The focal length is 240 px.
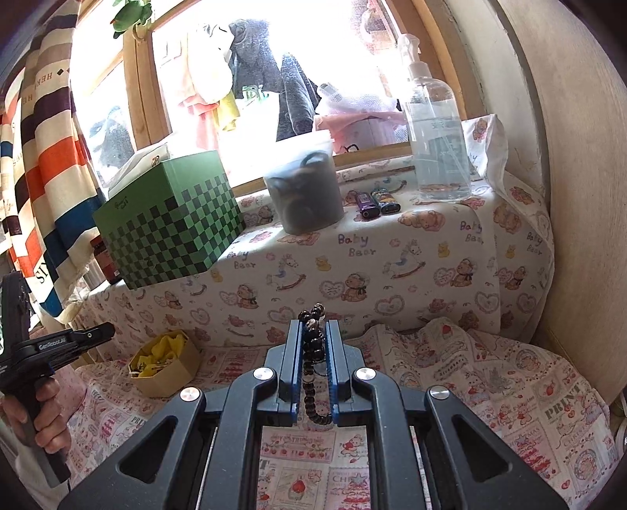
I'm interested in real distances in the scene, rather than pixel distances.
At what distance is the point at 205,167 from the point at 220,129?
0.470 meters

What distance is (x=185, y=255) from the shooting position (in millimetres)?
247

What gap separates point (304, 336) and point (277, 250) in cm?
15.8

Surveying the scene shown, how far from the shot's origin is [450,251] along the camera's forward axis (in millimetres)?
231

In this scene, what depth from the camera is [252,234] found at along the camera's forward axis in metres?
0.318

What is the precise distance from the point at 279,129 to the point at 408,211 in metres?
0.610

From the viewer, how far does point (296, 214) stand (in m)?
0.262

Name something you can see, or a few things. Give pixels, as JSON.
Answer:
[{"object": "black bead bracelet", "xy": [314, 345]}]

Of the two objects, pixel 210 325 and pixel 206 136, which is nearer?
pixel 210 325

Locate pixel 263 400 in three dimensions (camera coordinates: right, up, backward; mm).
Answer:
(-17, -45, -69)

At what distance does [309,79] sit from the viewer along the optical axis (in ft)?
1.832

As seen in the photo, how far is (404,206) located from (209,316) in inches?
11.85

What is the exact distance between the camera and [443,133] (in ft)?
0.699

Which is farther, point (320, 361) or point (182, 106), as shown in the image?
point (182, 106)

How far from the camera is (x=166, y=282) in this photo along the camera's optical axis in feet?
0.979

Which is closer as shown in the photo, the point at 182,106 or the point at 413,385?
the point at 413,385

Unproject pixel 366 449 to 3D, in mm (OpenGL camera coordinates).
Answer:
(47, -162, -162)

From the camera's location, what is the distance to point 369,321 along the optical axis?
0.949 feet
